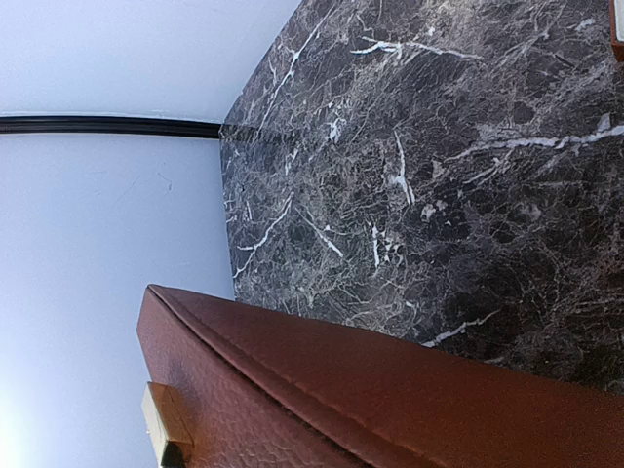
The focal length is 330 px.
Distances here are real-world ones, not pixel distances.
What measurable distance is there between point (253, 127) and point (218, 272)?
1.070 ft

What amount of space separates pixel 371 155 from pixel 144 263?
0.530 m

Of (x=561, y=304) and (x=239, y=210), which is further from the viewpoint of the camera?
(x=239, y=210)

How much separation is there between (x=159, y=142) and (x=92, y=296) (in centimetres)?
38.5

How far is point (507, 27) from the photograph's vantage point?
0.180 m

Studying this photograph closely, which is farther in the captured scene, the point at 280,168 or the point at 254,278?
the point at 254,278

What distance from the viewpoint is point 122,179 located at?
2.162ft

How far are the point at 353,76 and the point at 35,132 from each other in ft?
2.325

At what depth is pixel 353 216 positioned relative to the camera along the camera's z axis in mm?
346

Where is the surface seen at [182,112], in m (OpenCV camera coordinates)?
(-0.277, -0.282, 0.702)

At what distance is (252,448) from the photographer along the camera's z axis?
4.9cm

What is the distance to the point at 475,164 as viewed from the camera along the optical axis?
0.725 ft

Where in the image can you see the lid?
(390, 391)

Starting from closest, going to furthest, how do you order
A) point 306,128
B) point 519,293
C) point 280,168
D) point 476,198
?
point 519,293 < point 476,198 < point 306,128 < point 280,168

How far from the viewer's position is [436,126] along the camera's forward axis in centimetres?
25.0

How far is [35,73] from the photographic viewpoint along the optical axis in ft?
1.457

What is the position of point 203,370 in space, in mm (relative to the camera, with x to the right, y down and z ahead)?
(-23, 31, 71)

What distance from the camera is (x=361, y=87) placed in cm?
32.5
